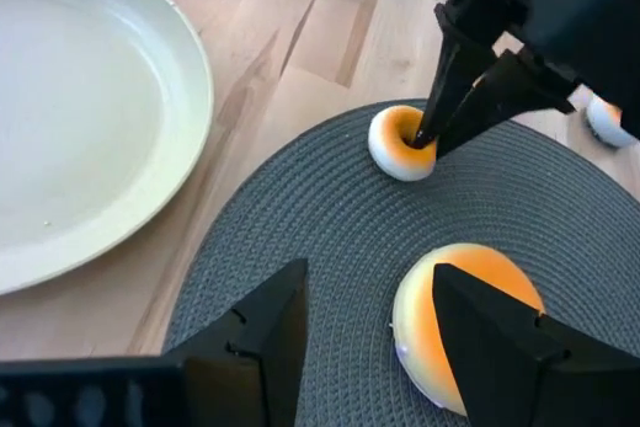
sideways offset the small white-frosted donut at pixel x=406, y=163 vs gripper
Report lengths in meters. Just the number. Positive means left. -0.028
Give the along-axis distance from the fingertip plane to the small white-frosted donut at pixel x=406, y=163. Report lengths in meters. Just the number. 0.132
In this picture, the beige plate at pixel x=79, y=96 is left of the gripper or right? left
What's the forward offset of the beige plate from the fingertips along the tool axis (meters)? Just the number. 0.116
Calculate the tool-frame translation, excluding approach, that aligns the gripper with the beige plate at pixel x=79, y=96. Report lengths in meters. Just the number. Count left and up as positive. [0.146, 0.040]
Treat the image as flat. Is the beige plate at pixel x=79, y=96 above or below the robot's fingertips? above
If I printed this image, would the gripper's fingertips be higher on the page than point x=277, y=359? yes
